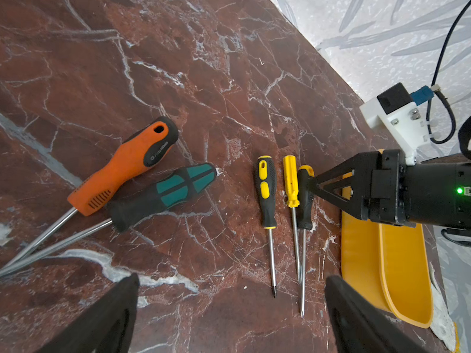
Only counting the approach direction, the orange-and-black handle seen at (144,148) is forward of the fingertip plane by 9.3 centimeters.
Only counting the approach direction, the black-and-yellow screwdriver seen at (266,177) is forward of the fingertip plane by 15.2 centimeters.
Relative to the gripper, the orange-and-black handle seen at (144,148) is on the left.
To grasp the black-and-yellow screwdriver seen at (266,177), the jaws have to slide right.
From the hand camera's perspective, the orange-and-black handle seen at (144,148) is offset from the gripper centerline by 3.0 centimeters up.
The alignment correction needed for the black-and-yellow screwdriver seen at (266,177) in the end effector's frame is 4.4 centimeters right and 2.6 centimeters down.
